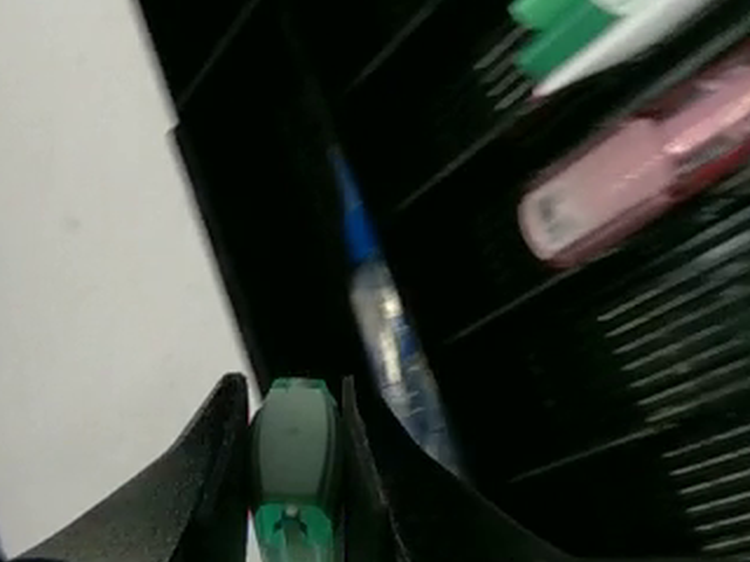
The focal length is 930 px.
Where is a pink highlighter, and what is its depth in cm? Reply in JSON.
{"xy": [594, 200], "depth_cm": 24.1}
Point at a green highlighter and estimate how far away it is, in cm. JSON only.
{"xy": [296, 427], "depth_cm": 14.2}
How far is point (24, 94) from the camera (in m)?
0.606
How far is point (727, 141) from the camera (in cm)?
21.3
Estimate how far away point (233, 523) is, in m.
0.125
